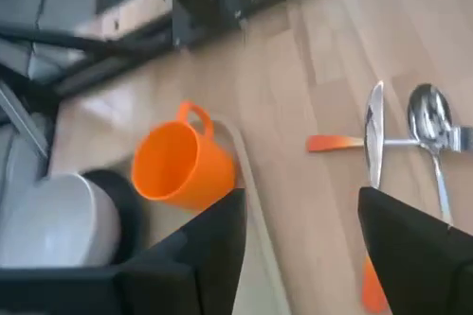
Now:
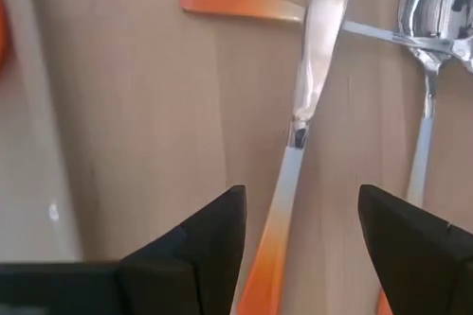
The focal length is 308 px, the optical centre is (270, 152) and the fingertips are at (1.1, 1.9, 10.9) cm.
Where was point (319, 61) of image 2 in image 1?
[376, 161]
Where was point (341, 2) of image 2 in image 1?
[381, 131]
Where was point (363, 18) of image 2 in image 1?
[392, 136]
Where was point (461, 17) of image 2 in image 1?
[437, 126]
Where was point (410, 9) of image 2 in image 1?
[413, 127]
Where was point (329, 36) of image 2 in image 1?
[378, 147]
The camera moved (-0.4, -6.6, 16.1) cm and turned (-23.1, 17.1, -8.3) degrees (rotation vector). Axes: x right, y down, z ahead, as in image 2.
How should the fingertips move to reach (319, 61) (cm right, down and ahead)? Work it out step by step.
In image 1: (376, 161)
Lens distortion: small
Corrected for the turn = (376, 161) rotated by (23.1, -17.1, 8.3) degrees = (290, 43)
Shift in x = 290 - 319 = -29 px
Pixels from centre = 290 - 270 = 20 px
Depth = (focal length * move right - pixels from centre * move ahead) / shift = (308 * (-0.4) - 20 * 16.1) / (-29) = (-123.2 - 322) / (-29) = -445.2 / (-29) = 15.4 cm
Right of the camera = (x - centre x) * depth / focal length = (319 - 270) * 15.4 / 308 = 2.5 cm
Down from the camera = (y - centre y) * depth / focal length = (61 - 152) * 15.4 / 308 = -4.6 cm
From the fingertips = (right, down, depth) - fingertips = (2.5, -4.6, 15.4) - (1.1, 1.9, 10.9) = (1.4, -6.5, 4.5) cm
Would closing now pinch that exact spot? no
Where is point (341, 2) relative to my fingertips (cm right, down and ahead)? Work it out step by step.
In image 1: (381, 131)
Lens distortion: small
Corrected for the turn = (381, 131) rotated by (23.1, -17.1, 8.3) degrees = (301, 12)
Shift in x = 301 - 341 = -40 px
Pixels from centre = 301 - 270 = 31 px
Depth = (focal length * move right - pixels from centre * move ahead) / shift = (308 * (-0.4) - 31 * 16.1) / (-40) = (-123.2 - 499.1) / (-40) = -622.3 / (-40) = 15.6 cm
Right of the camera = (x - centre x) * depth / focal length = (341 - 270) * 15.6 / 308 = 3.6 cm
Down from the camera = (y - centre y) * depth / focal length = (2 - 152) * 15.6 / 308 = -7.6 cm
From the fingertips = (right, down, depth) - fingertips = (3.6, -7.6, 15.6) - (1.1, 1.9, 10.9) = (2.5, -9.5, 4.7) cm
Would closing now pinch that exact spot? no
